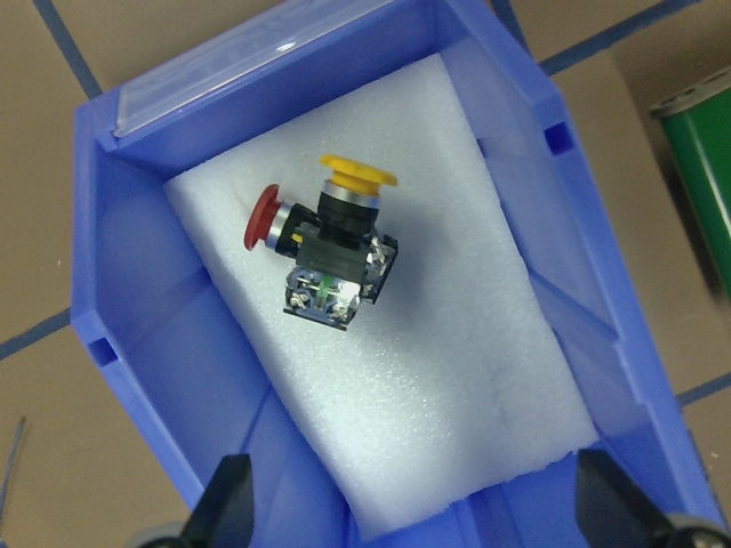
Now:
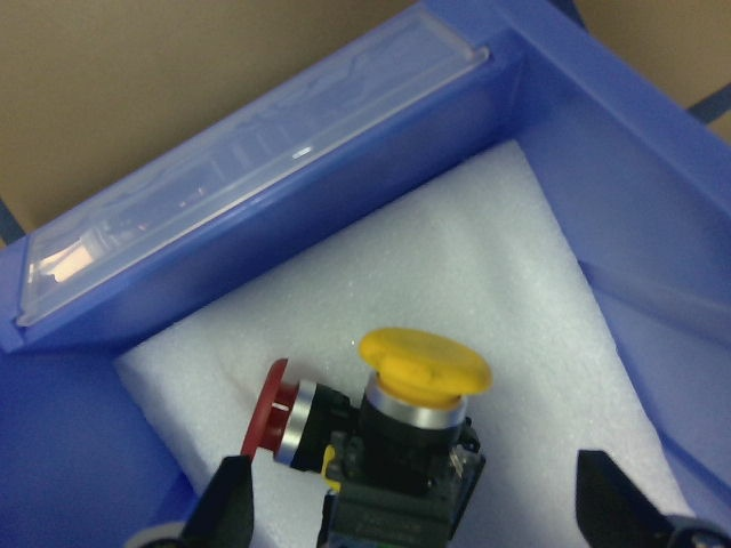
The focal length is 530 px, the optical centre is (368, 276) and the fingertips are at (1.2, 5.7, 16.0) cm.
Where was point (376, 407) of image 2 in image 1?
[326, 194]
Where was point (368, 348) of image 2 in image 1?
[322, 159]
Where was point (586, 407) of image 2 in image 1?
[477, 243]
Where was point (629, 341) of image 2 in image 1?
[509, 199]
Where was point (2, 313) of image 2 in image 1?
[102, 129]
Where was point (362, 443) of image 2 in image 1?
[319, 229]
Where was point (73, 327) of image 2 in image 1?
[147, 144]
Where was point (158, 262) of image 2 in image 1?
[202, 103]
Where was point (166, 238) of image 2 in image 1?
[206, 88]
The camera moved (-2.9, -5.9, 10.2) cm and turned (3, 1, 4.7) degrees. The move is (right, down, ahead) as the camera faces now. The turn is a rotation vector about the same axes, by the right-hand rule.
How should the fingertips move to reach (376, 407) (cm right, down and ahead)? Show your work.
In image 1: (326, 194)
Lens distortion: small
Corrected for the turn = (326, 194) rotated by (-3, -1, -4.7) degrees = (312, 226)
Disparity in y = 226 - 407 = -181 px
Pixels from centre = 226 - 276 = -50 px
Depth = (focal length * move down - pixels from centre * move ahead) / disparity = (530 * (-5.9) - (-50) * 10.2) / (-181) = (-3127 - (-510)) / (-181) = -2617 / (-181) = 14.5 cm
Right of the camera = (x - centre x) * depth / focal length = (376 - 368) * 14.5 / 530 = 0.2 cm
Down from the camera = (y - centre y) * depth / focal length = (407 - 276) * 14.5 / 530 = 3.6 cm
From the fingertips = (right, down, depth) - fingertips = (0.2, 3.6, 14.5) - (1.2, 5.7, 16.0) = (-1.0, -2.1, -1.5) cm
If I closed now, would that point be between the fingertips? no
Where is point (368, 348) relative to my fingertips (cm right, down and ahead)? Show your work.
In image 1: (322, 159)
Lens distortion: small
Corrected for the turn = (322, 159) rotated by (-3, -1, -4.7) degrees = (305, 192)
Disparity in y = 192 - 348 = -156 px
Pixels from centre = 192 - 276 = -84 px
Depth = (focal length * move down - pixels from centre * move ahead) / disparity = (530 * (-5.9) - (-84) * 10.2) / (-156) = (-3127 - (-856.8)) / (-156) = -2270.2 / (-156) = 14.6 cm
Right of the camera = (x - centre x) * depth / focal length = (368 - 368) * 14.6 / 530 = 0.0 cm
Down from the camera = (y - centre y) * depth / focal length = (348 - 276) * 14.6 / 530 = 2.0 cm
From the fingertips = (right, down, depth) - fingertips = (0.0, 2.0, 14.6) - (1.2, 5.7, 16.0) = (-1.2, -3.7, -1.4) cm
If I closed now, would that point be between the fingertips? no
